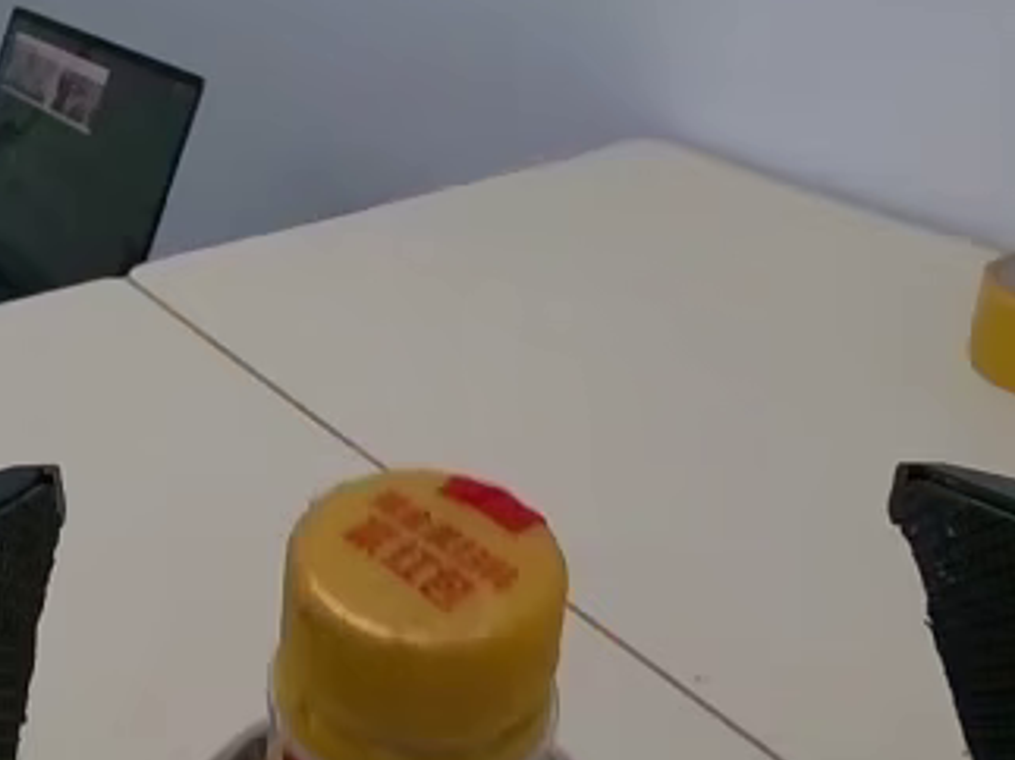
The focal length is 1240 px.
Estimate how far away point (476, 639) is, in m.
0.096
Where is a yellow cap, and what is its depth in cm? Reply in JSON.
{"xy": [413, 683], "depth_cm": 9.6}
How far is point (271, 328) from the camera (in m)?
0.565
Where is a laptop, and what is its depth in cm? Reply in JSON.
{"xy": [86, 120], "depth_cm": 82.8}
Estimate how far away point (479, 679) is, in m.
0.097
